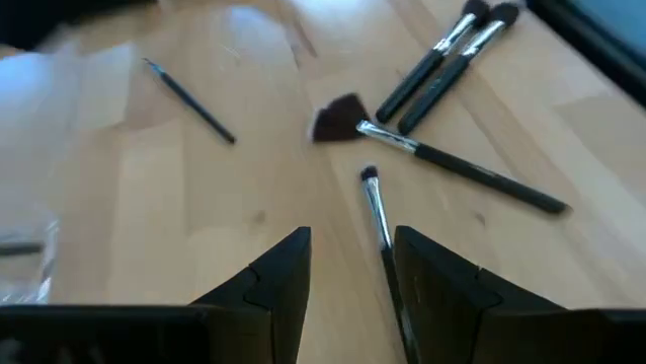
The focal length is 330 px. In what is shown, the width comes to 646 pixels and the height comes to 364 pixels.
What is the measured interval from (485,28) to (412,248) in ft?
0.73

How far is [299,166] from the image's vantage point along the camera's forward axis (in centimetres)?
21.4

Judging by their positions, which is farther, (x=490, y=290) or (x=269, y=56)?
(x=269, y=56)

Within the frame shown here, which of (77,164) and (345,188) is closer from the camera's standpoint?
(345,188)

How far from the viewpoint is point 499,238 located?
17.0 cm

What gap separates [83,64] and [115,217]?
197mm

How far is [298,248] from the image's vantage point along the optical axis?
84 millimetres

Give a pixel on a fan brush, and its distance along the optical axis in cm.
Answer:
(347, 120), 22.6 cm

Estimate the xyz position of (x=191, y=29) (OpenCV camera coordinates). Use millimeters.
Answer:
(-130, -151, 326)

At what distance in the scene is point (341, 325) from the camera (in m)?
0.16

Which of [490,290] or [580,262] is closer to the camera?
[490,290]

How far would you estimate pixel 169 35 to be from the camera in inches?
12.81

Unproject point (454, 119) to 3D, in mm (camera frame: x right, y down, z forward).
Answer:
(85, -41, 212)

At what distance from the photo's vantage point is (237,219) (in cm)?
19.9

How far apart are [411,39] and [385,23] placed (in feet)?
0.11

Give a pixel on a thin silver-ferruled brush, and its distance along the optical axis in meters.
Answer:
(379, 218), 0.183 meters

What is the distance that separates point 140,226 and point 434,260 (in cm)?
19.1

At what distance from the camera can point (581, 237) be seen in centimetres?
16.4

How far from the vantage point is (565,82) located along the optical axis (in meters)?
0.22
